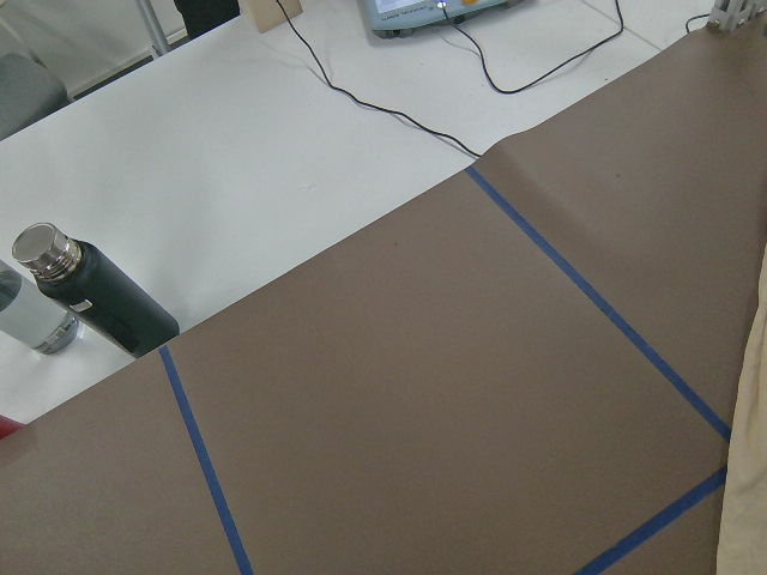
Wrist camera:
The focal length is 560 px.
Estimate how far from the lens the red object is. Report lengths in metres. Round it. 0.66 meters
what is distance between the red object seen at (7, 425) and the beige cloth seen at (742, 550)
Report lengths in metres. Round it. 0.75 meters
